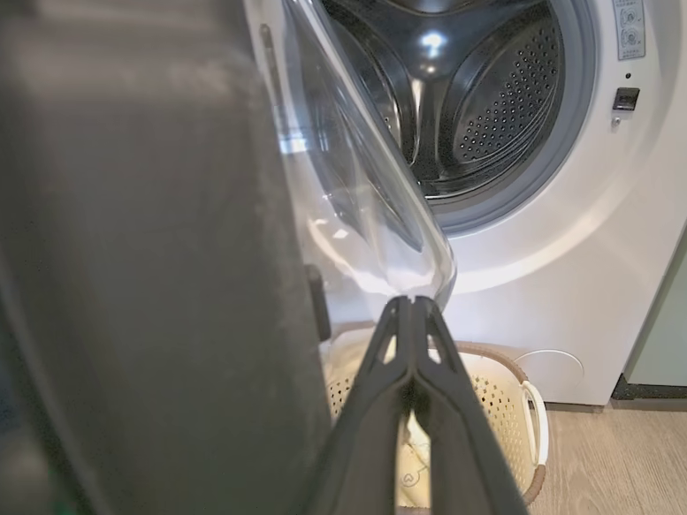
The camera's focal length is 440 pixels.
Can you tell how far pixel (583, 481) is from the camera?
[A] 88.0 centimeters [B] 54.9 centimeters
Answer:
[B] 54.9 centimeters
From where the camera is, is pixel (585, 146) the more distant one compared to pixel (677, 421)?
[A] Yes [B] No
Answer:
[B] No
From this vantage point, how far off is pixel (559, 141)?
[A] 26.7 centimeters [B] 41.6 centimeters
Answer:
[B] 41.6 centimeters
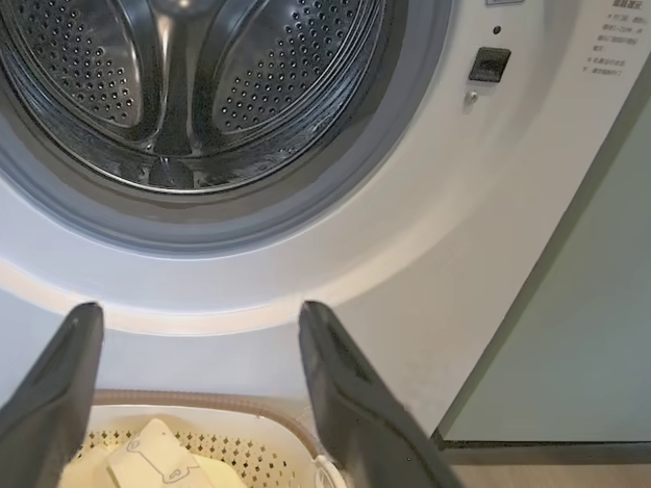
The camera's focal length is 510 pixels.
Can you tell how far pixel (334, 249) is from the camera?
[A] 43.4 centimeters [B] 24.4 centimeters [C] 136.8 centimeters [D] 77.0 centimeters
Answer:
[A] 43.4 centimeters
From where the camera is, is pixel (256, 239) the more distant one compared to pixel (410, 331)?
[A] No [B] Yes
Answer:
[A] No
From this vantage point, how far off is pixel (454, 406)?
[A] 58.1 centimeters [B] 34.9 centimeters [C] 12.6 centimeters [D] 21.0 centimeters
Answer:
[A] 58.1 centimeters
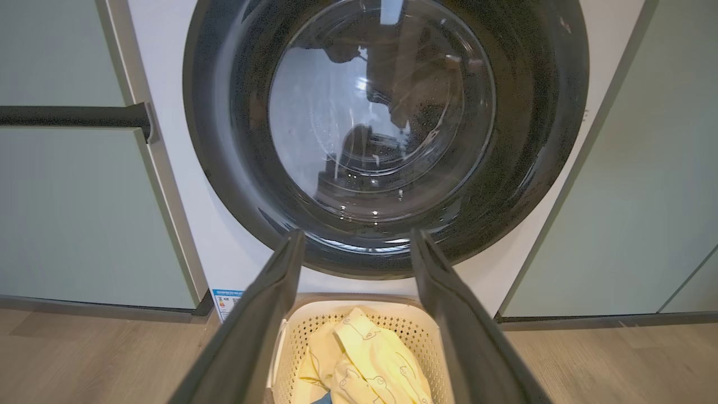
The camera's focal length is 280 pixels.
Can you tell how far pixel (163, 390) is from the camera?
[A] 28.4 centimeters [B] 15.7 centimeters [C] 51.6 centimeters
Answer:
[C] 51.6 centimeters
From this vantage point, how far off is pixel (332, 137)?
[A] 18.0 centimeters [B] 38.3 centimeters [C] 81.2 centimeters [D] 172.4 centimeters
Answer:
[B] 38.3 centimeters
